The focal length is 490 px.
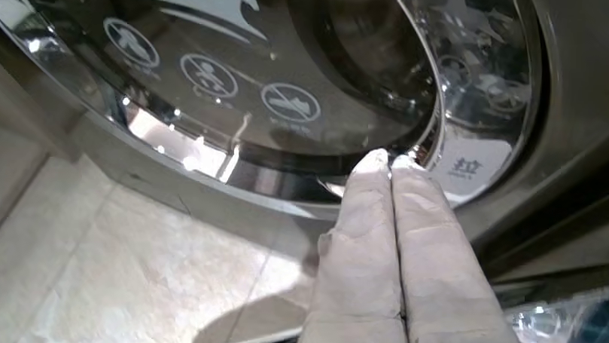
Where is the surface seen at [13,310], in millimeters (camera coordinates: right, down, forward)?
(-512, 248, 894)

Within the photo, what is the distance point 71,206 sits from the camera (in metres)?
0.967

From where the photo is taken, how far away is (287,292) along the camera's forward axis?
90.1cm

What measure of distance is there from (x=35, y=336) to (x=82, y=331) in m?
0.079

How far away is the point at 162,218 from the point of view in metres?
0.959

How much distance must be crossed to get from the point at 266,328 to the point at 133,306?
243 millimetres

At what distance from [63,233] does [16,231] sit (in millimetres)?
85

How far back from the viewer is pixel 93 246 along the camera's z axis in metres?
0.939

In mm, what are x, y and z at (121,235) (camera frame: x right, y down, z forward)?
(-341, 121, 945)

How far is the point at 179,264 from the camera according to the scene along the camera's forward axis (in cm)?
92.5

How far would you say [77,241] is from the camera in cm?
94.3

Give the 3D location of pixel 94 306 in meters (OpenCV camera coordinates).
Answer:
(-0.375, 0.242, 0.898)

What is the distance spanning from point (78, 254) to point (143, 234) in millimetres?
120

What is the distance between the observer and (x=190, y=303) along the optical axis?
89.7cm

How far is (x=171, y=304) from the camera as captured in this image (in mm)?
898

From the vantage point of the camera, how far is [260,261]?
0.922 meters
